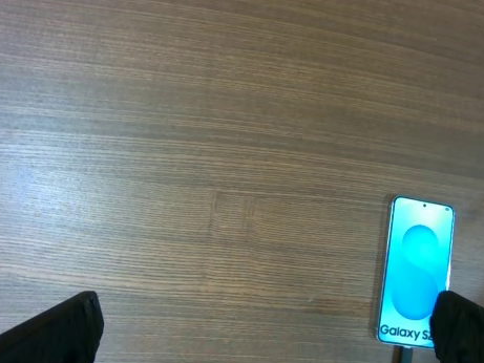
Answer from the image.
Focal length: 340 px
how big is the phone at x=419, y=248 lengthwise
(A) 146 mm (B) 240 mm
(A) 146 mm
